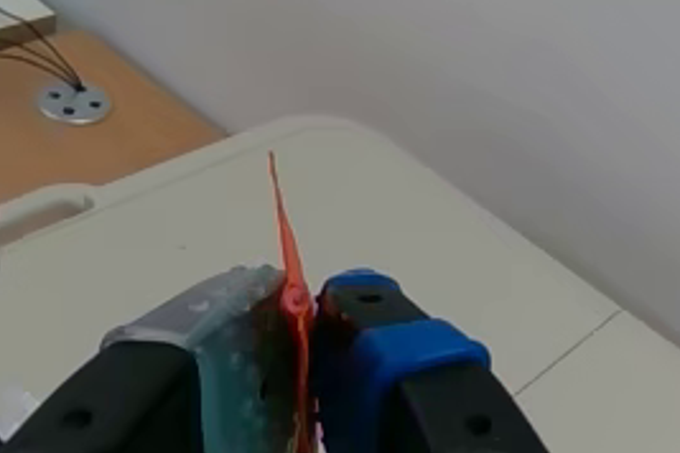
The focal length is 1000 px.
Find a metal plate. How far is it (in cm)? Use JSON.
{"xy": [70, 105], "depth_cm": 102.7}
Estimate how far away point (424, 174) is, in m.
0.702
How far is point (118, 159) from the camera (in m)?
0.984
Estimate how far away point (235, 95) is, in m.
1.019
